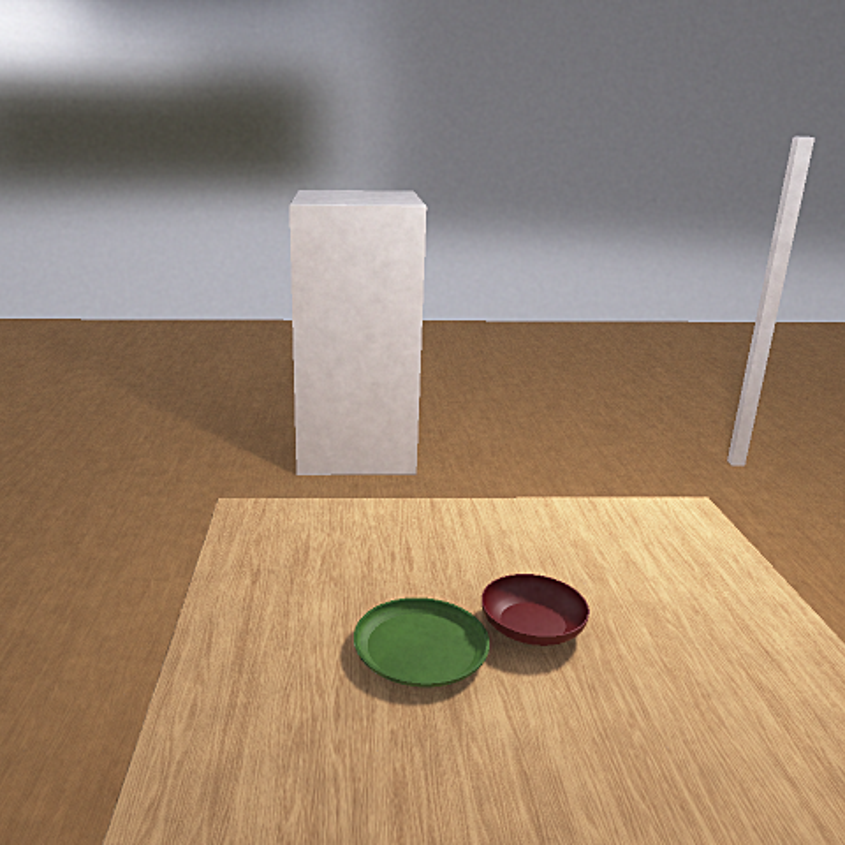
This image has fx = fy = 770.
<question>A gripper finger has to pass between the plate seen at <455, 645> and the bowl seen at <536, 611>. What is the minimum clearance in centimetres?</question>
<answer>0.9 centimeters</answer>
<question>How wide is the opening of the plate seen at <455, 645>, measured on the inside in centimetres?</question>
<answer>17.0 centimeters</answer>
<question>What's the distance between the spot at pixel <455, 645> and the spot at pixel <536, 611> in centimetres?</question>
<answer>14.2 centimeters</answer>
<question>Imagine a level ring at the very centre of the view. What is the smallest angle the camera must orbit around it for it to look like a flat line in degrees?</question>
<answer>22 degrees</answer>
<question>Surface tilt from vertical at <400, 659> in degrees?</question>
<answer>90 degrees</answer>
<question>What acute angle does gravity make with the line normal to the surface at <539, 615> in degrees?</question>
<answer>0 degrees</answer>
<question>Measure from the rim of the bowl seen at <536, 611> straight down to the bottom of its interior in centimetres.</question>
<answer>3.1 centimeters</answer>
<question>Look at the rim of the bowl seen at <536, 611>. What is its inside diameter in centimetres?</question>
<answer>14.1 centimeters</answer>
